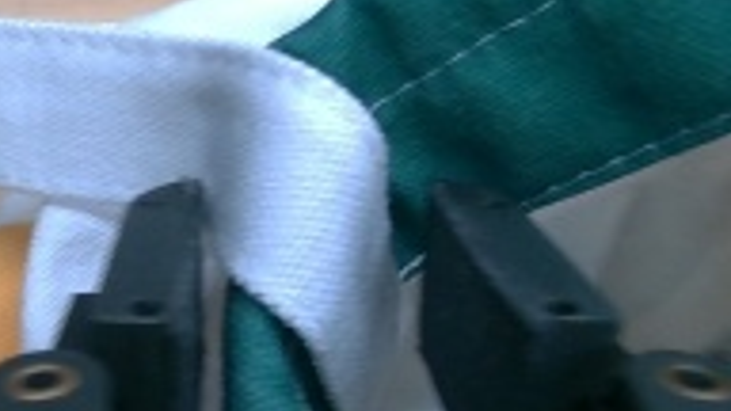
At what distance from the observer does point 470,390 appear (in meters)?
0.085

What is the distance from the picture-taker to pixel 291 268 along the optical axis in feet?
0.283

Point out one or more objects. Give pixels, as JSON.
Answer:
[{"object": "folded white strap", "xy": [184, 104]}]

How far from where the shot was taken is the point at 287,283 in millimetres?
86

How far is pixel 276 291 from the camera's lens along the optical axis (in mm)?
86

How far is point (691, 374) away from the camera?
72 millimetres

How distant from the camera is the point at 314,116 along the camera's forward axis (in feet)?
0.330
